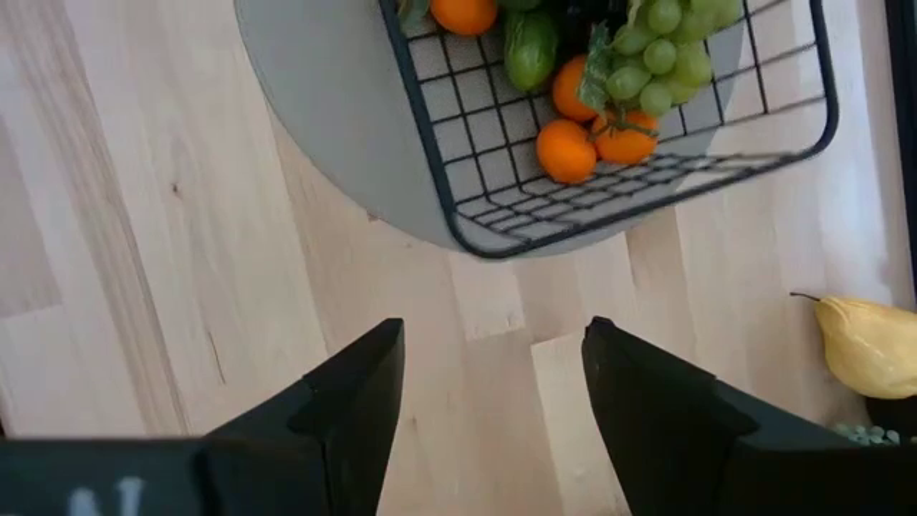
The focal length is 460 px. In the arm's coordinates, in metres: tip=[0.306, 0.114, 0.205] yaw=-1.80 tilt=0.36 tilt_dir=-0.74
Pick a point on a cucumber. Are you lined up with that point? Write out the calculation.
Cucumber: pixel (533, 40)
Where the gripper would land: (416, 270)
Error right in the picture ≈ 0.071 m
Error up in the picture ≈ 0.148 m
Picture right, in the arm's axes = (cos(yaw), sin(yaw)) = (cos(-1.80), sin(-1.80)) = (-0.227, -0.974)
Picture up, in the arm's axes = (-sin(yaw), cos(yaw)) = (0.974, -0.227)
Move = error right * picture right + error up * picture up = 0.071 * (-0.227, -0.974) + 0.148 * (0.974, -0.227) = (0.128, -0.103) m
Goal = tip + move = (0.306, 0.114) + (0.128, -0.103) = (0.434, 0.011) m
Distance to move = sqrt(0.128^2 + (-0.103)^2) = 0.164 m
Lined up (within 0.02 m)? 0.164 >= 0.02, so no
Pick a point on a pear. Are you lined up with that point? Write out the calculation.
Pear: pixel (867, 328)
Where the gripper would land: (416, 270)
Error right in the picture ≈ 0.362 m
Error up in the picture ≈ -0.051 m
Picture right, in the arm's axes = (cos(yaw), sin(yaw)) = (cos(-1.80), sin(-1.80)) = (-0.227, -0.974)
Picture up, in the arm's axes = (-sin(yaw), cos(yaw)) = (0.974, -0.227)
Move = error right * picture right + error up * picture up = 0.362 * (-0.227, -0.974) + (-0.051) * (0.974, -0.227) = (-0.132, -0.341) m
Goal = tip + move = (0.306, 0.114) + (-0.132, -0.341) = (0.174, -0.227) m
Distance to move = sqrt((-0.132)^2 + (-0.341)^2) = 0.366 m
Lined up (within 0.02 m)? 0.366 >= 0.02, so no
